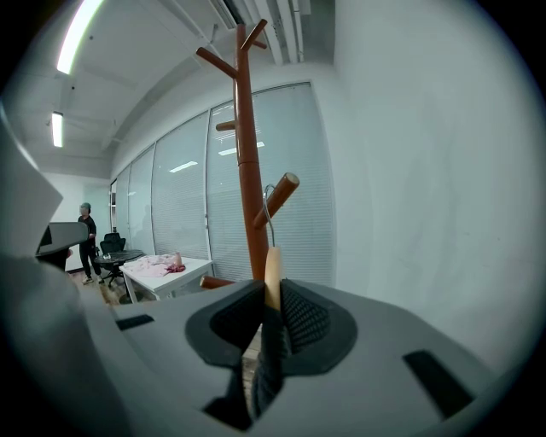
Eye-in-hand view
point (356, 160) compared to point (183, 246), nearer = point (356, 160)
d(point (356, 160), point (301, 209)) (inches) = 20.6
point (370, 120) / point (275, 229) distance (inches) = 44.2
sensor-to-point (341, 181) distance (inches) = 31.3
